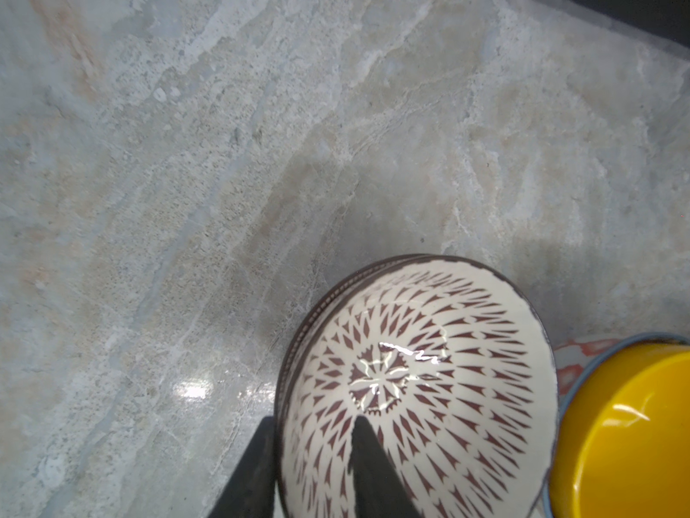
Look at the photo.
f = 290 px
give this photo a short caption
patterned bowls on a stone-look surface

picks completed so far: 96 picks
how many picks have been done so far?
96 picks have been done so far.

Of the blue-rimmed bowl located at (637, 338) and the surface at (574, 97), which has the smaller depth?
Depth-wise, of the blue-rimmed bowl located at (637, 338) and the surface at (574, 97), the nearer is the blue-rimmed bowl located at (637, 338).

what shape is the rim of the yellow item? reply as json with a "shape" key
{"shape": "round"}

how far the blue-rimmed bowl located at (637, 338) from the surface at (242, 348)
I need it in cm.
The surface at (242, 348) lies at a distance from the blue-rimmed bowl located at (637, 338) of about 19.9 centimetres.

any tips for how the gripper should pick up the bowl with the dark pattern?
grip it gently by the rim, since it looks glossy and could slip or chip.

Guess how far the surface at (624, 459) is from the lens. I need it in cm.
Looking through the camera, the surface at (624, 459) is about 17.6 centimetres away.

Tell me the distance between the camera and the surface at (641, 402). I need it in cm.
The distance from the camera to the surface at (641, 402) comes out to 17.1 centimetres.

